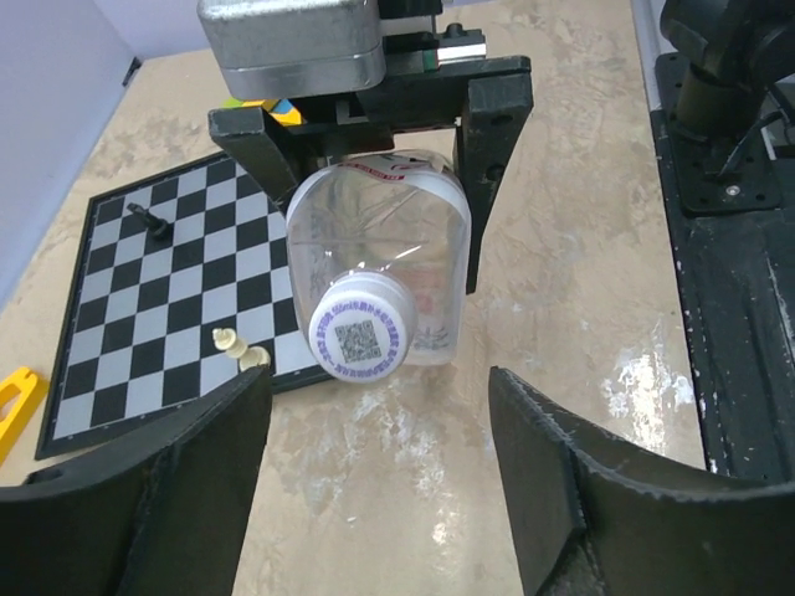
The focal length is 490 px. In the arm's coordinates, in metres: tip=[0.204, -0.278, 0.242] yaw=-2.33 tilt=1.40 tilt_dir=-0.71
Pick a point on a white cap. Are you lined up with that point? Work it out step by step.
White cap: at (363, 323)
Where the gripper would land, going straight down: (378, 381)
Error right in the picture ~ 0.003 m
Error up in the picture ~ 0.008 m
Picture right, in the arm's axes = (cos(yaw), sin(yaw)) = (cos(-2.33), sin(-2.33)) = (-0.688, -0.725)
Picture up, in the arm's axes = (-sin(yaw), cos(yaw)) = (0.725, -0.688)
Move = error right * picture right + error up * picture up = 0.003 * (-0.688, -0.725) + 0.008 * (0.725, -0.688) = (0.004, -0.008) m
Goal = tip + move = (0.204, -0.278) + (0.004, -0.008) = (0.208, -0.286) m
Distance to move = sqrt(0.004**2 + (-0.008)**2) = 0.009 m
Lined up (within 0.02 m)? 0.009 < 0.02, so yes
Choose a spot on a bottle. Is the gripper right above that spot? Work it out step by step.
Bottle: at (379, 224)
Where the gripper would land, going straight down: (378, 381)
Error right in the picture ~ 0.002 m
Error up in the picture ~ 0.058 m
Picture right, in the arm's axes = (cos(yaw), sin(yaw)) = (cos(-2.33), sin(-2.33)) = (-0.688, -0.725)
Picture up, in the arm's axes = (-sin(yaw), cos(yaw)) = (0.725, -0.688)
Move = error right * picture right + error up * picture up = 0.002 * (-0.688, -0.725) + 0.058 * (0.725, -0.688) = (0.041, -0.041) m
Goal = tip + move = (0.204, -0.278) + (0.041, -0.041) = (0.245, -0.319) m
Distance to move = sqrt(0.041**2 + (-0.041)**2) = 0.058 m
Lined up (within 0.02 m)? 0.058 >= 0.02, so no
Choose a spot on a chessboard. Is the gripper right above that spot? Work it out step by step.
Chessboard: at (150, 298)
Where the gripper would land, going straight down: (378, 381)
Error right in the picture ~ -0.302 m
Error up in the picture ~ 0.196 m
Picture right, in the arm's axes = (cos(yaw), sin(yaw)) = (cos(-2.33), sin(-2.33)) = (-0.688, -0.725)
Picture up, in the arm's axes = (-sin(yaw), cos(yaw)) = (0.725, -0.688)
Move = error right * picture right + error up * picture up = -0.302 * (-0.688, -0.725) + 0.196 * (0.725, -0.688) = (0.350, 0.084) m
Goal = tip + move = (0.204, -0.278) + (0.350, 0.084) = (0.554, -0.194) m
Distance to move = sqrt(0.350**2 + 0.084**2) = 0.360 m
Lined up (within 0.02 m)? 0.360 >= 0.02, so no
